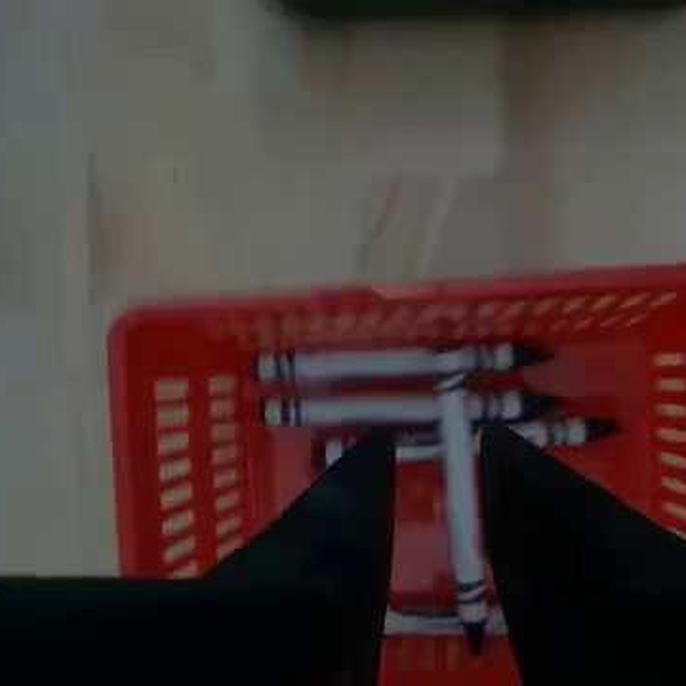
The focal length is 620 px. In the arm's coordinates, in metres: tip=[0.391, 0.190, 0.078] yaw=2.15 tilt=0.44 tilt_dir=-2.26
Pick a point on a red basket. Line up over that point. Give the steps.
Red basket: at (662, 334)
Going straight down, the gripper lands at: (448, 422)
Offset right in the image ≈ 0.059 m
Offset up in the image ≈ 0.025 m
Image right, in the arm's axes = (cos(yaw), sin(yaw)) = (cos(2.15), sin(2.15)) = (-0.547, 0.837)
Image up, in the arm's axes = (-sin(yaw), cos(yaw)) = (-0.837, -0.547)
Move = offset right · image right + offset up · image up = 0.059 · (-0.547, 0.837) + 0.025 · (-0.837, -0.547) = (-0.053, 0.036) m
Target = tip + move = (0.391, 0.190) + (-0.053, 0.036) = (0.338, 0.226) m
Length of the move = √((-0.053)² + 0.036²) = 0.064 m
Lined up to begin with (within 0.02 m)? 0.064 ≥ 0.02, so no
